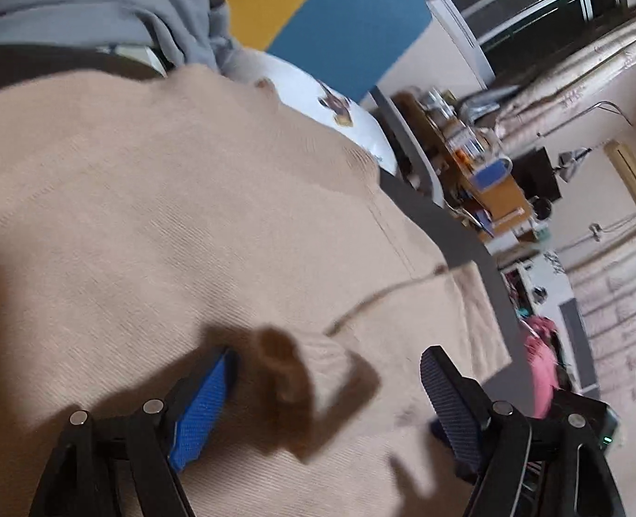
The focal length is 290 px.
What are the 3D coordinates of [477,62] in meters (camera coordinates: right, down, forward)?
(0.793, -1.008, 1.038)

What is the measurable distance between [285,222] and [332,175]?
9.3cm

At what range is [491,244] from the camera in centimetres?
198.0

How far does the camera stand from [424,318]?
0.242 m

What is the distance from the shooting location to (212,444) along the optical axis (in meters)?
0.093

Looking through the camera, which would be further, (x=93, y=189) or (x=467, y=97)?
(x=467, y=97)

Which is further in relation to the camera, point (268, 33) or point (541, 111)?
point (541, 111)

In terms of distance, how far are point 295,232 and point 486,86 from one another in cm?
165.8

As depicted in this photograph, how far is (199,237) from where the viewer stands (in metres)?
0.135

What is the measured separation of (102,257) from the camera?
96 millimetres

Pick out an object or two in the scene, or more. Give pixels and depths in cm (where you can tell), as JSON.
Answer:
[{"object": "grey garment", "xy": [115, 9]}, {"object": "ribbed cuff", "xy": [316, 364]}, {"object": "beige sweater", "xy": [171, 223], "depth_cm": 12.7}]

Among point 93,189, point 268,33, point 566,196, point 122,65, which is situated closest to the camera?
point 93,189

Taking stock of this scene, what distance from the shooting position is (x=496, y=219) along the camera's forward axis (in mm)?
1823

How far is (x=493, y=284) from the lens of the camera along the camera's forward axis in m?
0.624

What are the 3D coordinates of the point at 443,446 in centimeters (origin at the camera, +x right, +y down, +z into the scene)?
(10.7, 16.1, 18.9)

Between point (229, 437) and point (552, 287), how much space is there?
2951 mm

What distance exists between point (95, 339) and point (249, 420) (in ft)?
0.242

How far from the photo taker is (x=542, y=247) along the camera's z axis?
2.219m
